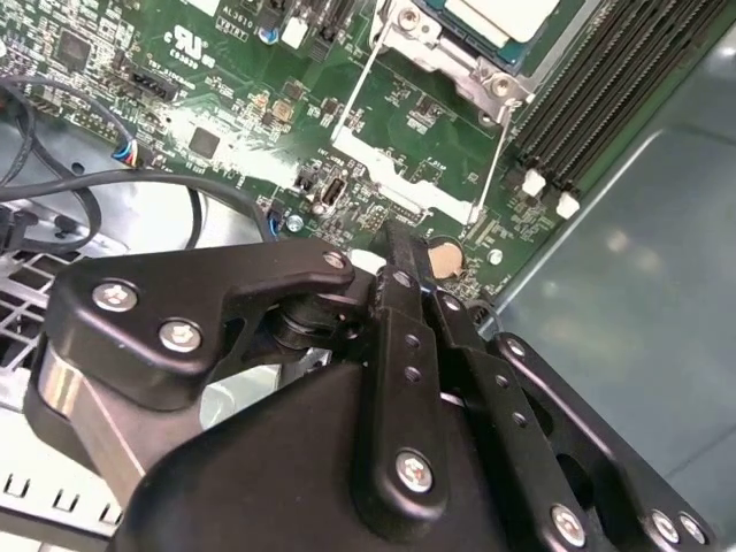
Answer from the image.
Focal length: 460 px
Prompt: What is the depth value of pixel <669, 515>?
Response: Depth: 0.084 meters.

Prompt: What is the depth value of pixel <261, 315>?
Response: Depth: 0.100 meters.

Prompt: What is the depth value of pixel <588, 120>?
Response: Depth: 0.198 meters.

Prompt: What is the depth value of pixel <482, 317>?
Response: Depth: 0.243 meters.

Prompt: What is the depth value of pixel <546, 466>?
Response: Depth: 0.076 meters.

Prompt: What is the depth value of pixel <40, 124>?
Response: Depth: 0.206 meters.

